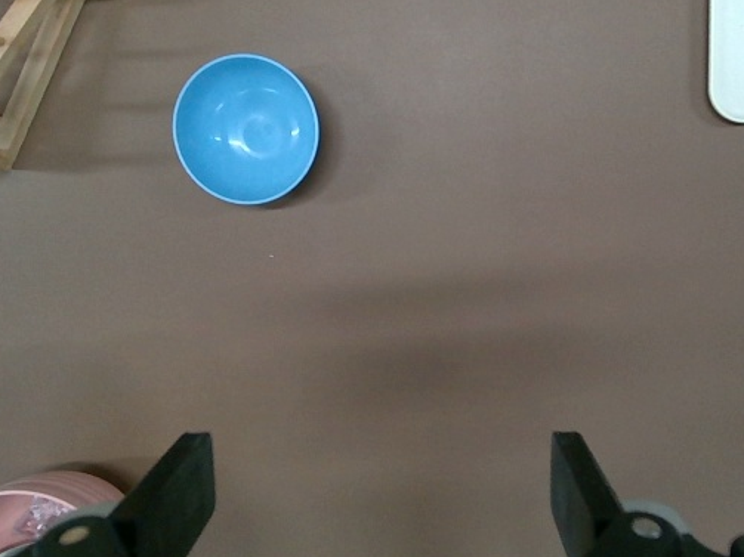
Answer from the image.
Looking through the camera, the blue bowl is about 55.3 centimetres away.
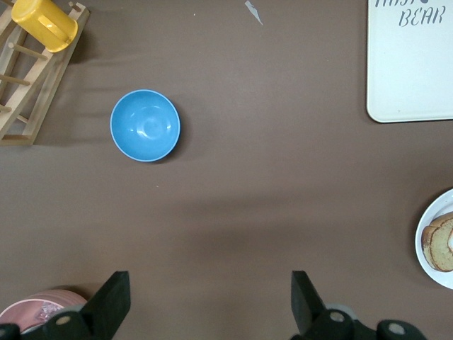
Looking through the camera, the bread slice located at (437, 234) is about 53.0 centimetres away.
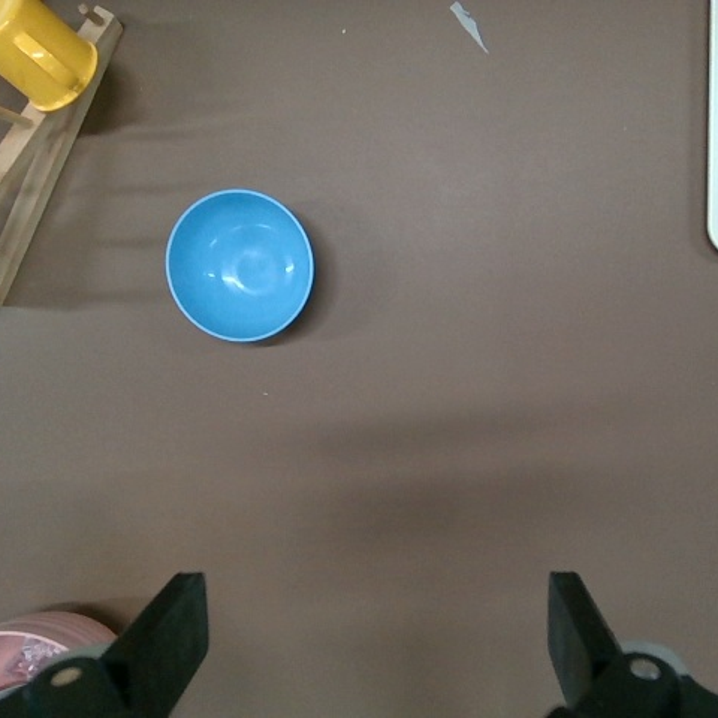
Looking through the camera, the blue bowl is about 55.3 centimetres away.
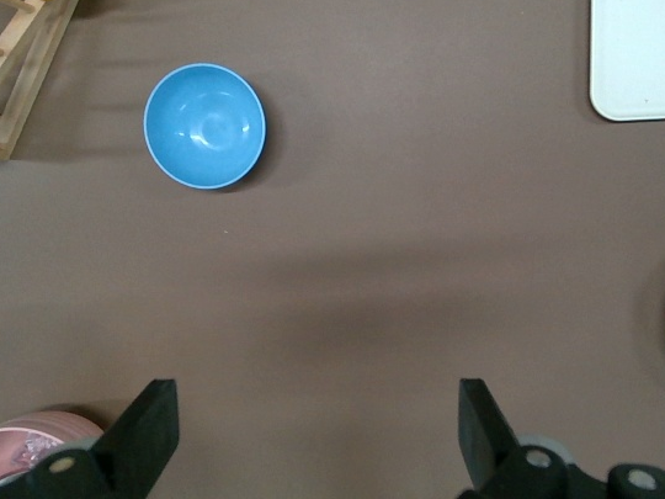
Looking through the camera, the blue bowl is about 55.3 centimetres away.
